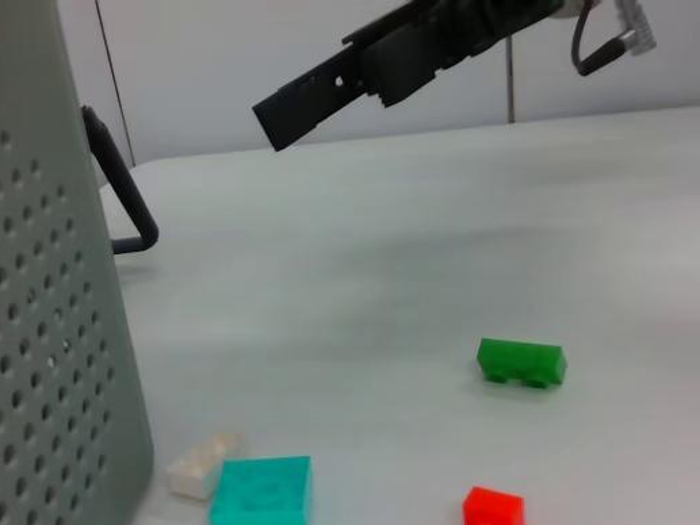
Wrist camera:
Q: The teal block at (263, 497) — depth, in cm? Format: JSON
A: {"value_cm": 28}
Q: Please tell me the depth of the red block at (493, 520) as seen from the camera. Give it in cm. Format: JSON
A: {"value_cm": 25}
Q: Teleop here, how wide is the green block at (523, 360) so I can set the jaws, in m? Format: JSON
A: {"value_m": 0.02}
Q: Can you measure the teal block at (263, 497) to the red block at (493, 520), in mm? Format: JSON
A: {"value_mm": 75}
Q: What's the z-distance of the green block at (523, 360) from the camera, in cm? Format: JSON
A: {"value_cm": 33}
